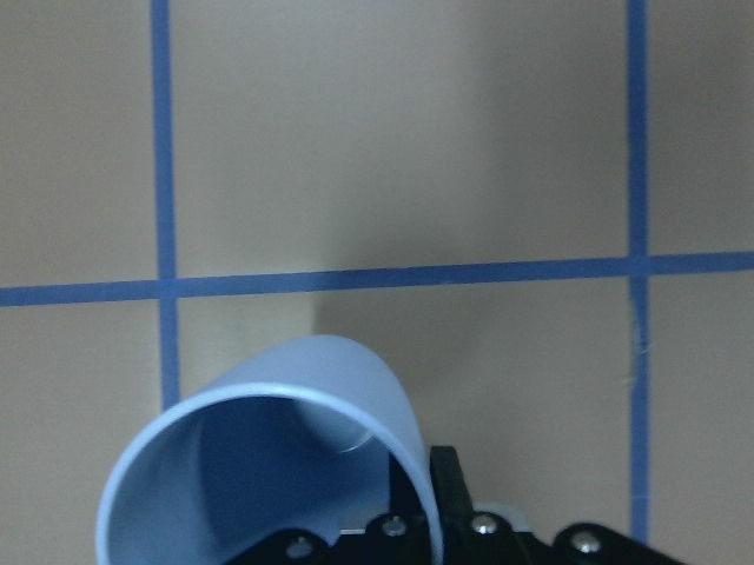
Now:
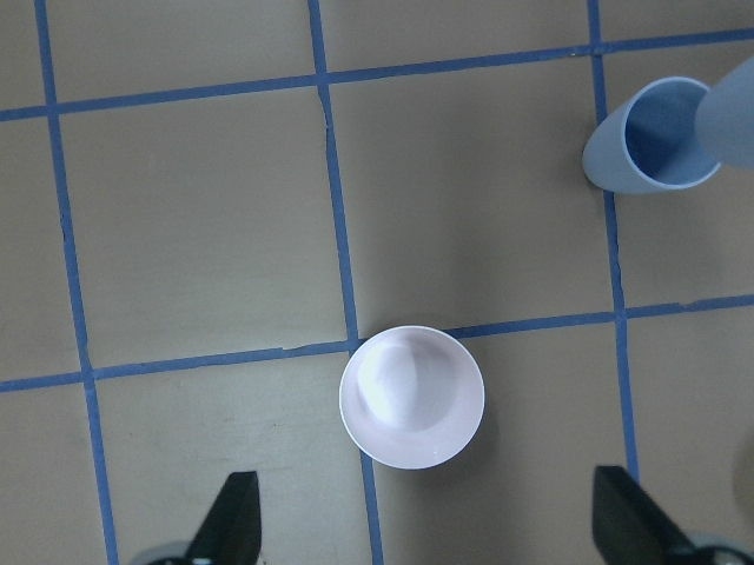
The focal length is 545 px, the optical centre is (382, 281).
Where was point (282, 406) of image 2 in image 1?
out of view
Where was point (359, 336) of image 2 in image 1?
out of view
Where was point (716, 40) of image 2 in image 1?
out of view
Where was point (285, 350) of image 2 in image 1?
out of view
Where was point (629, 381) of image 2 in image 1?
out of view
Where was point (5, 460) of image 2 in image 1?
out of view
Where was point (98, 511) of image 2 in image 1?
out of view
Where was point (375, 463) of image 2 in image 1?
out of view
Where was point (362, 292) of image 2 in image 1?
out of view
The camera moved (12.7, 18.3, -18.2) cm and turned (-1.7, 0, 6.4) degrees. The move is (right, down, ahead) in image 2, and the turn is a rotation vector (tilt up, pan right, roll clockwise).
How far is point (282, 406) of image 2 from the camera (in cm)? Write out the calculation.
In image 1: out of view, so can't triangulate
Depth ≈ 48.5 cm
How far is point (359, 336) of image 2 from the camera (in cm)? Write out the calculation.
In image 1: out of view, so can't triangulate
Depth ≈ 48.3 cm
